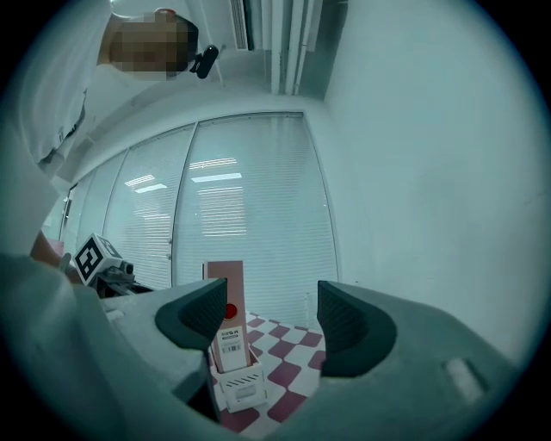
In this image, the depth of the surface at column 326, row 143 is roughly 93.7 centimeters.
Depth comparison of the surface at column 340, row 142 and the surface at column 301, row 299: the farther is the surface at column 340, row 142.
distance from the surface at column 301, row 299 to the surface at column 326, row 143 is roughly 114.9 centimeters
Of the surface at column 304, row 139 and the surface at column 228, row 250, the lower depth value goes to the surface at column 228, row 250.
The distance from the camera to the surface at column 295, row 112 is 105.6 centimeters.
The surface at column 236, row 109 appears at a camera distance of 104.0 centimeters.
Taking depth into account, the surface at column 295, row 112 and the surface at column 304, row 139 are 38.0 centimeters apart.
